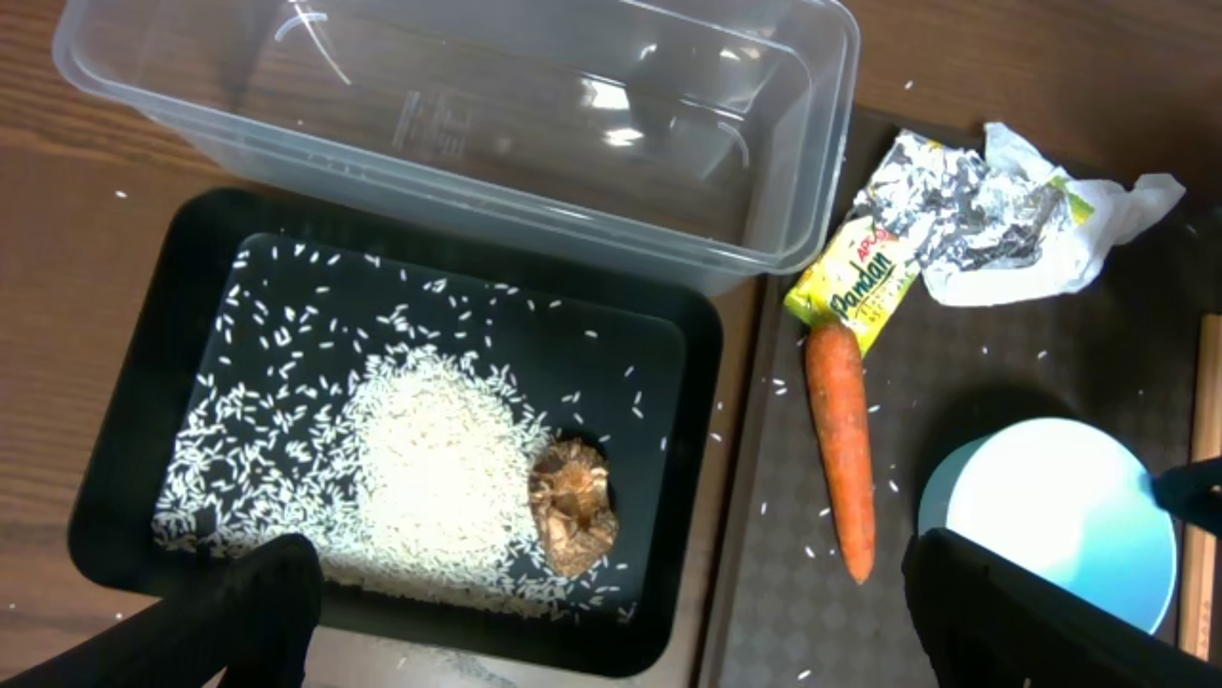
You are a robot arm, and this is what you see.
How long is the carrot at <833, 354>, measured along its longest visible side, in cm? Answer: 13.5 cm
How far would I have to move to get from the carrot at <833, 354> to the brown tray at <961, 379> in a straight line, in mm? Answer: 93 mm
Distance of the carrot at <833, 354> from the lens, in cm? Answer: 32.2 cm
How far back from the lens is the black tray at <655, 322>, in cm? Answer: 34.3 cm
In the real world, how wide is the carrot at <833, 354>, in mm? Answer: 23 mm
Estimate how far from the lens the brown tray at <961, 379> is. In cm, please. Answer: 35.5 cm
